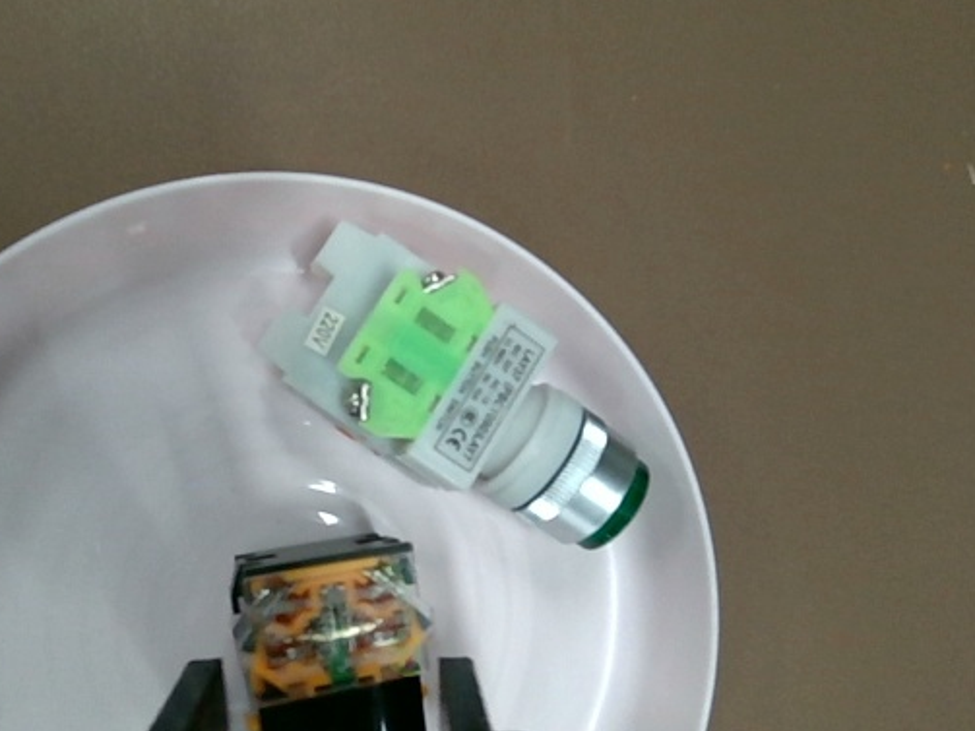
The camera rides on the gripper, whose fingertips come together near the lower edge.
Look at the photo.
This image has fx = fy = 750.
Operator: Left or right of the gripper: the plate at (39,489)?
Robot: left
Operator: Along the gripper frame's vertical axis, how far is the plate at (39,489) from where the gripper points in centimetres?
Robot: up by 4.8 cm
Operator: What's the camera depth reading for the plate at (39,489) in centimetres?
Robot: approx. 15.0 cm
